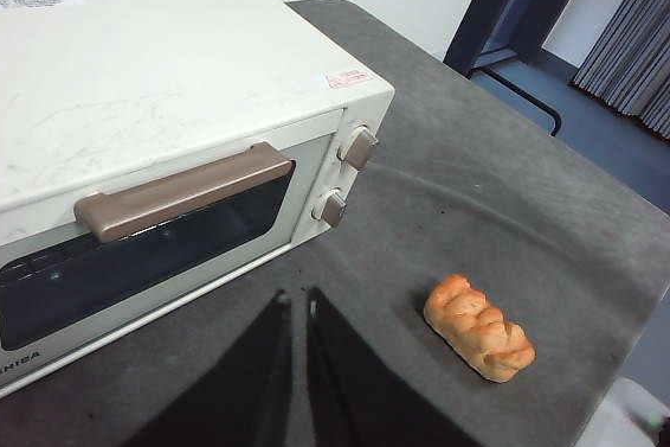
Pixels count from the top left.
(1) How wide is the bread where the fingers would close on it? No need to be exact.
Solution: 6cm
